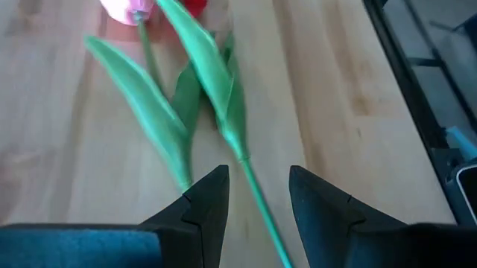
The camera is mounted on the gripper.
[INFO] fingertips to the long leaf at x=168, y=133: Left by 4.6cm, up by 1.5cm, forward by 1.7cm
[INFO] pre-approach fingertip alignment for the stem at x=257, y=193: Left by 0.1cm, down by 1.8cm
